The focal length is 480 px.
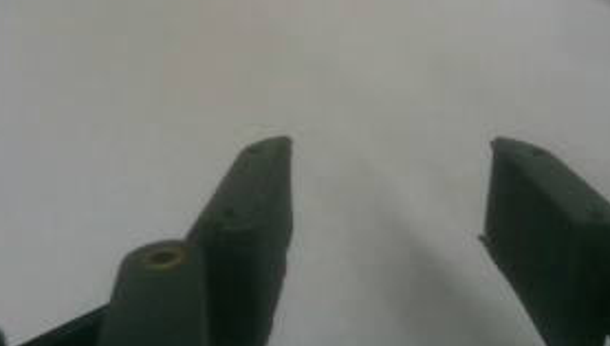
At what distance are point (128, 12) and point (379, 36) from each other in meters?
0.106

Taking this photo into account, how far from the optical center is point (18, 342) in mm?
141

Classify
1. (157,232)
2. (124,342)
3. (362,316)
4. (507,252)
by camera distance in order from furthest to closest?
(157,232), (362,316), (507,252), (124,342)

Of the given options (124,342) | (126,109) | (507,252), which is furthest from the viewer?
(126,109)

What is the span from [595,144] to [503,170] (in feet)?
0.248

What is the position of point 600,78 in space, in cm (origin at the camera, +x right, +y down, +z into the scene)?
(10.0, -3.2, 15.2)

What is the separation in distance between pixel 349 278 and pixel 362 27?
9.7 centimetres

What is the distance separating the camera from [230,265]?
0.071 metres

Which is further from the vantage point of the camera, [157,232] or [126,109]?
[126,109]

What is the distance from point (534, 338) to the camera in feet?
0.394

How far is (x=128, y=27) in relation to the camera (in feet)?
0.651

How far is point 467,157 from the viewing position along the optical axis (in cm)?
14.6

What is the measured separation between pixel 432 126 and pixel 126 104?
0.360ft

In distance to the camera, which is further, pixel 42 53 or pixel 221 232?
pixel 42 53

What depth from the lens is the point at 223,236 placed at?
0.230ft

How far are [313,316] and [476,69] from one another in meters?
0.099

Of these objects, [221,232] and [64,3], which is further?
[64,3]

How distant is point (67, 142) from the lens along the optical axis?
0.572ft

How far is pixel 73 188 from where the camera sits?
0.540ft

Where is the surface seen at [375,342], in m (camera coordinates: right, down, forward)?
(0.019, 0.044, 0.127)

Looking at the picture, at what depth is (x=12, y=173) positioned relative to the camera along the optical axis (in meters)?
0.171

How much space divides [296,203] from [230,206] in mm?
74

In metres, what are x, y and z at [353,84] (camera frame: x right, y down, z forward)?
(0.017, -0.031, 0.167)
